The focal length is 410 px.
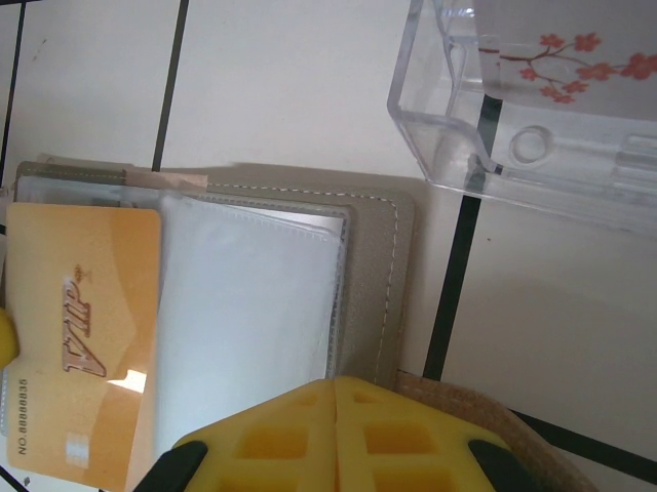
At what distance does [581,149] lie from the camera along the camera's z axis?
77 mm

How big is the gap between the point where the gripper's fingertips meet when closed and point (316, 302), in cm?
2.3

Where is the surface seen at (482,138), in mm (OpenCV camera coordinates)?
(33, -24, 85)

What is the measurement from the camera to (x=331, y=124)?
4.02 inches

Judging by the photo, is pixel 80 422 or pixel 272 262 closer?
pixel 272 262

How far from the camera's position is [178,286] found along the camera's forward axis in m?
0.110

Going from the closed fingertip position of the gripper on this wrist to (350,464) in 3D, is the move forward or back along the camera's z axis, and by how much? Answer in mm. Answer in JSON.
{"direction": "back", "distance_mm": 36}

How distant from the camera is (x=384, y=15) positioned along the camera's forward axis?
96 mm

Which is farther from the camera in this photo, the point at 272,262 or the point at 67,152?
the point at 67,152

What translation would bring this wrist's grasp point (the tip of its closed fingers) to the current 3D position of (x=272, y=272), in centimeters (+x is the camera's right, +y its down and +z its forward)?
(-1.6, -2.9, 0.6)

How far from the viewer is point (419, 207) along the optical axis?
91 millimetres

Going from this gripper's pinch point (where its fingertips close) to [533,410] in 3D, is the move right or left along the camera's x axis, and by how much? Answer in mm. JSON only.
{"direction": "right", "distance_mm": 39}

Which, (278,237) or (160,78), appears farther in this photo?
(160,78)

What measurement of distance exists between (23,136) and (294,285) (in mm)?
153

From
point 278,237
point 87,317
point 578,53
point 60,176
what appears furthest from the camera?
point 60,176

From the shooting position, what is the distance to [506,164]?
0.083 meters

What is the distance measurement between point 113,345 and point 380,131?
96mm

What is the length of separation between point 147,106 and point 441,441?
5.18 inches

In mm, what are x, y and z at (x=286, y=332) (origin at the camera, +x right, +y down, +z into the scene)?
(-10, 20, 98)

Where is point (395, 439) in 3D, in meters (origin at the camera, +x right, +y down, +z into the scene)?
(0.012, 0.033, 0.071)

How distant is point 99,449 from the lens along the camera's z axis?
0.391 ft

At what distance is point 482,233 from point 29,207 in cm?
13.3

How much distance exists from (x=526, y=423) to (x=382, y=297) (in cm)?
3.8

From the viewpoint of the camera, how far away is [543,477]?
7.8 centimetres

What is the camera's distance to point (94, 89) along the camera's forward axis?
0.486ft

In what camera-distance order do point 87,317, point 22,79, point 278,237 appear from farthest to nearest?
point 22,79 → point 87,317 → point 278,237

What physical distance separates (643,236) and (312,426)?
2.67 inches
